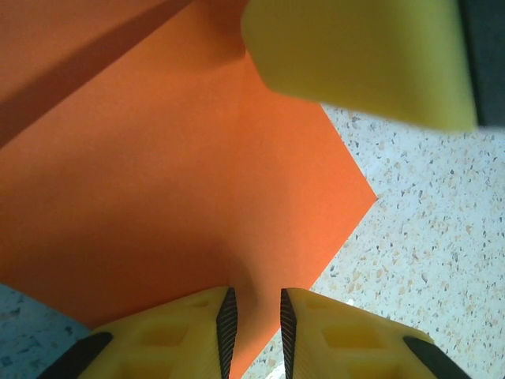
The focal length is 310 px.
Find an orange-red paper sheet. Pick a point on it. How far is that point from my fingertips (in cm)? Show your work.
Where the fingertips would meet: pixel (256, 302), depth ≈ 9.3 cm
Orange-red paper sheet: pixel (172, 181), depth ≈ 8.3 cm
Forward = object depth − fingertip depth = 8.3 − 9.3 = -1.0 cm
Right of the fingertips ≈ -2.3 cm
Down from the fingertips ≈ -3.6 cm
Total distance = √(forward² + right² + down²) = √((-1.0)² + (-2.3)² + (-3.6)²) = 4.4 cm
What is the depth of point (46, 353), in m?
0.072
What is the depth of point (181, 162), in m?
0.084
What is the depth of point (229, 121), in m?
0.090
